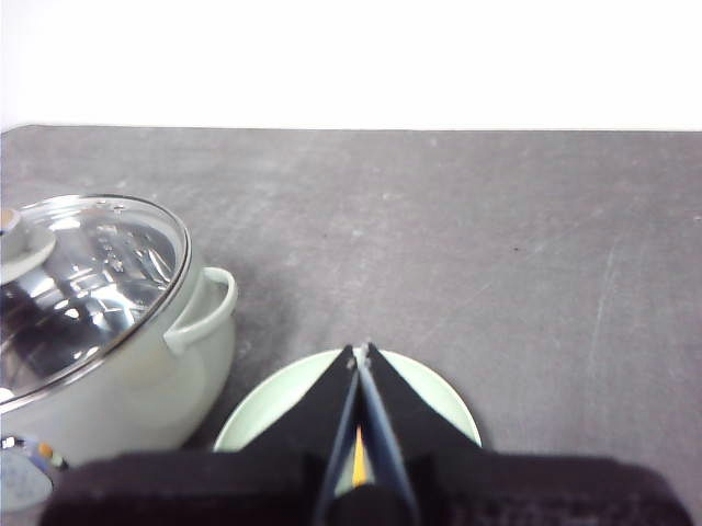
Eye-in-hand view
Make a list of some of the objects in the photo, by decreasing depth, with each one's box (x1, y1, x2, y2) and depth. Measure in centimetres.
1. light green plate: [214, 350, 480, 450], 41.3 cm
2. white pot with lid: [0, 196, 238, 465], 31.1 cm
3. orange object: [37, 443, 54, 458], 29.9 cm

